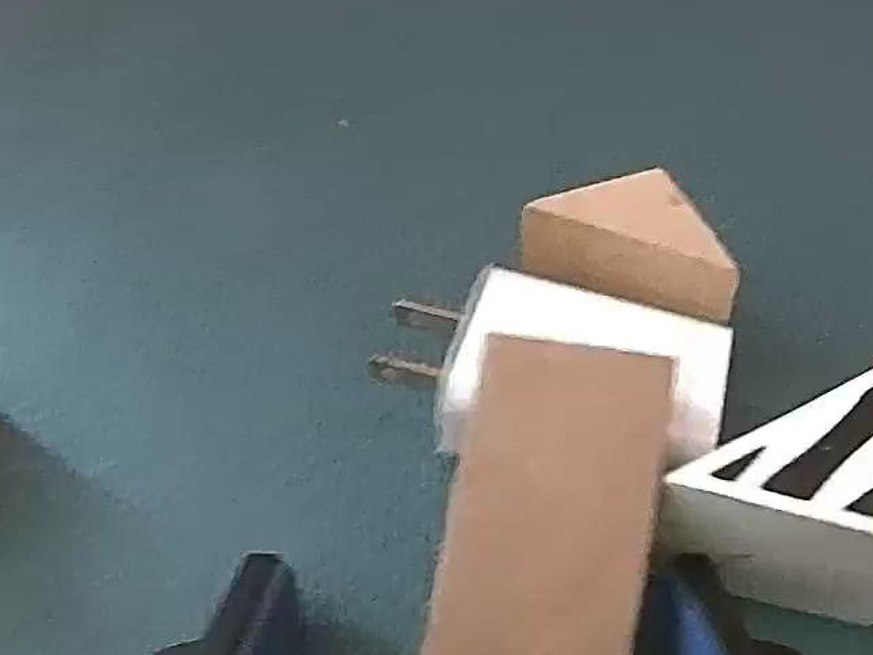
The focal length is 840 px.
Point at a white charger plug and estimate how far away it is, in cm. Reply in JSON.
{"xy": [586, 312], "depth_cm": 13.5}
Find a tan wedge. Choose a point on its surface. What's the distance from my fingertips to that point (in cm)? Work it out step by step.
Where the fingertips would meet: at (478, 567), depth ≈ 13.1 cm
Tan wedge: at (626, 242), depth ≈ 13.7 cm
Ahead = object depth − fingertip depth = 13.7 − 13.1 = 0.6 cm
Right of the fingertips ≈ 2.5 cm
Down from the fingertips ≈ -5.3 cm
Straight-line distance = √(ahead² + right² + down²) = √(0.6² + 2.5² + (-5.3)²) = 5.9 cm
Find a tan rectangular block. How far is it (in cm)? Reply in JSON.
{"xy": [545, 555], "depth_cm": 10.5}
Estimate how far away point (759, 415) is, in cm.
14.8
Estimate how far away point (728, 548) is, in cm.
11.6
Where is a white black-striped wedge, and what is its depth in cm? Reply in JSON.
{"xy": [833, 486], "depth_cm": 10.6}
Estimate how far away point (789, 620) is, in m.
0.122
